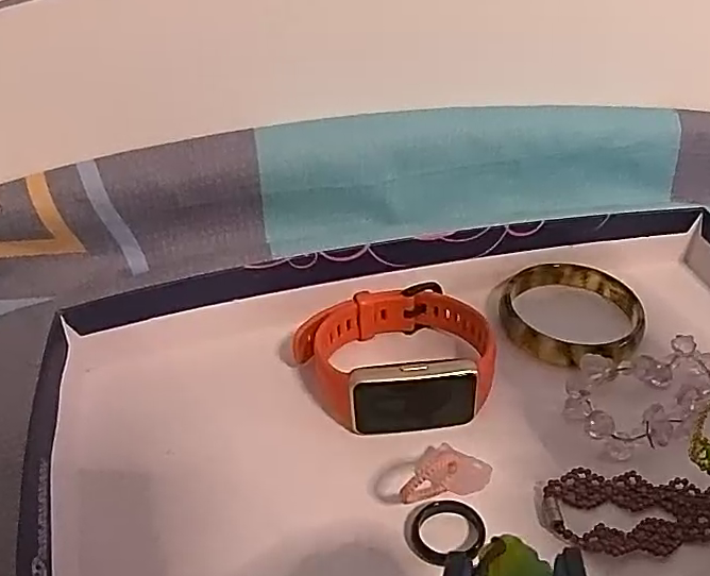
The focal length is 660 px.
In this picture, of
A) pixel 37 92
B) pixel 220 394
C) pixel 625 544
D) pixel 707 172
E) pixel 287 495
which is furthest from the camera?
pixel 707 172

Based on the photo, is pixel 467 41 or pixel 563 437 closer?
pixel 563 437

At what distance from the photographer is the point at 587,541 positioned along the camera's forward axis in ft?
0.571

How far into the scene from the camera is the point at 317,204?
343 millimetres

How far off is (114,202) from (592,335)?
23.9 centimetres

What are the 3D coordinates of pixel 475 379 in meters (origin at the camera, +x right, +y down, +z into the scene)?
(0.039, 0.030, 0.209)

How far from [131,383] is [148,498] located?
57mm

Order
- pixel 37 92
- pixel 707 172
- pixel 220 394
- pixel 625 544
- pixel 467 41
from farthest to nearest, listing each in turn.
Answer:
pixel 707 172, pixel 467 41, pixel 37 92, pixel 220 394, pixel 625 544

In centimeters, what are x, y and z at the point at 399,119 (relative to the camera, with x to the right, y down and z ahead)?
(2.1, -9.1, 34.3)

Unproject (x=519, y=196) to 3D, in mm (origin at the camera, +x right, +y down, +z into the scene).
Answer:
(91, -54, 363)

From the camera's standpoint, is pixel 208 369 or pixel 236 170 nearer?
pixel 208 369

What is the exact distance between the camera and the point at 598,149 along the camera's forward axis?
0.361 m

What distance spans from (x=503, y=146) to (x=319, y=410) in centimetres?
19.6

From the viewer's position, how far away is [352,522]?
0.188m

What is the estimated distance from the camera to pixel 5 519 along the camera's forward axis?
0.194 meters

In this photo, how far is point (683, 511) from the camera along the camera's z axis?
0.180 meters

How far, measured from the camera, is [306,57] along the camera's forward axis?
32.4 cm

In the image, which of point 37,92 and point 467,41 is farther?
point 467,41

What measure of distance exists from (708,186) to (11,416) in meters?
0.416

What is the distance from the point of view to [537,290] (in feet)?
0.922

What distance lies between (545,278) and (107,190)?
219 mm

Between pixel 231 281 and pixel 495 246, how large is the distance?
111mm

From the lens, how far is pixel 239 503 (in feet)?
0.644
